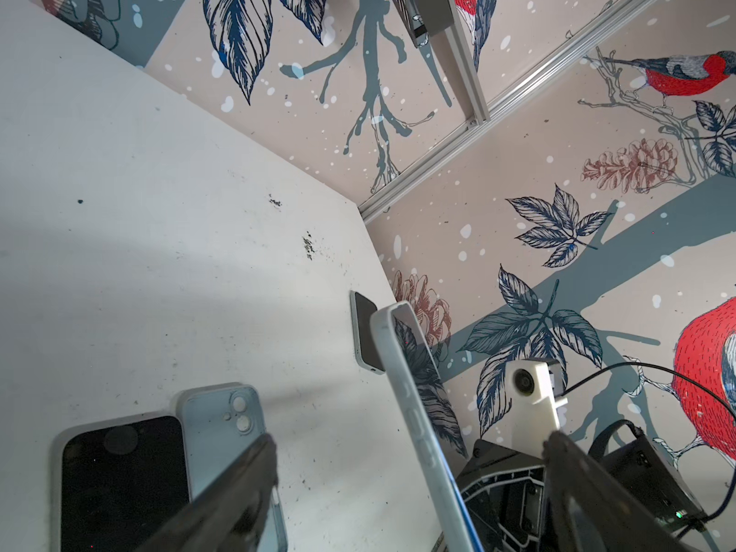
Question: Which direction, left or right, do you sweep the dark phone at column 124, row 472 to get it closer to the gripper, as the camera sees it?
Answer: right

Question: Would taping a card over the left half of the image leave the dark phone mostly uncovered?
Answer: no

